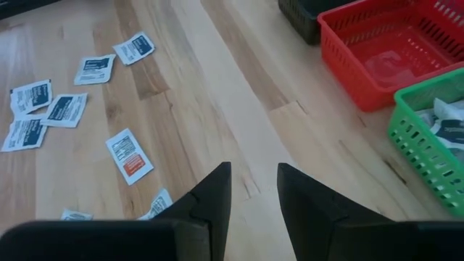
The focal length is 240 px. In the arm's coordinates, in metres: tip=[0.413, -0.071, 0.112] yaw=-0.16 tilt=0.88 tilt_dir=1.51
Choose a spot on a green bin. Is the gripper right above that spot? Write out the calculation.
Green bin: at (433, 162)
Going straight down, the gripper lands at: (259, 217)
Offset right in the picture ≈ 0.140 m
Offset up in the picture ≈ 0.033 m
Picture right, in the arm's axes = (cos(yaw), sin(yaw)) = (cos(-0.16), sin(-0.16)) = (0.987, -0.159)
Picture up, in the arm's axes = (-sin(yaw), cos(yaw)) = (0.159, 0.987)
Move = offset right × picture right + offset up × picture up = 0.140 × (0.987, -0.159) + 0.033 × (0.159, 0.987) = (0.143, 0.010) m
New position = tip + move = (0.413, -0.071) + (0.143, 0.010) = (0.556, -0.061) m
Length of the move = √(0.143² + 0.010²) = 0.143 m
Lined up (within 0.02 m)? 0.143 ≥ 0.02, so no
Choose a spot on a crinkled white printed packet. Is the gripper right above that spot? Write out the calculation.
Crinkled white printed packet: at (26, 134)
Going straight down, the gripper lands at: (259, 217)
Offset right in the picture ≈ -0.279 m
Offset up in the picture ≈ 0.099 m
Picture right, in the arm's axes = (cos(yaw), sin(yaw)) = (cos(-0.16), sin(-0.16)) = (0.987, -0.159)
Picture up, in the arm's axes = (-sin(yaw), cos(yaw)) = (0.159, 0.987)
Move = offset right × picture right + offset up × picture up = -0.279 × (0.987, -0.159) + 0.099 × (0.159, 0.987) = (-0.260, 0.142) m
New position = tip + move = (0.413, -0.071) + (-0.260, 0.142) = (0.153, 0.071) m
Length of the move = √((-0.260)² + 0.142²) = 0.296 m
Lined up (within 0.02 m)? 0.296 ≥ 0.02, so no
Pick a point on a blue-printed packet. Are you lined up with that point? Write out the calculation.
Blue-printed packet: at (31, 96)
Going straight down, the gripper lands at: (259, 217)
Offset right in the picture ≈ -0.298 m
Offset up in the picture ≈ 0.157 m
Picture right, in the arm's axes = (cos(yaw), sin(yaw)) = (cos(-0.16), sin(-0.16)) = (0.987, -0.159)
Picture up, in the arm's axes = (-sin(yaw), cos(yaw)) = (0.159, 0.987)
Move = offset right × picture right + offset up × picture up = -0.298 × (0.987, -0.159) + 0.157 × (0.159, 0.987) = (-0.269, 0.202) m
New position = tip + move = (0.413, -0.071) + (-0.269, 0.202) = (0.144, 0.131) m
Length of the move = √((-0.269)² + 0.202²) = 0.336 m
Lined up (within 0.02 m)? 0.336 ≥ 0.02, so no
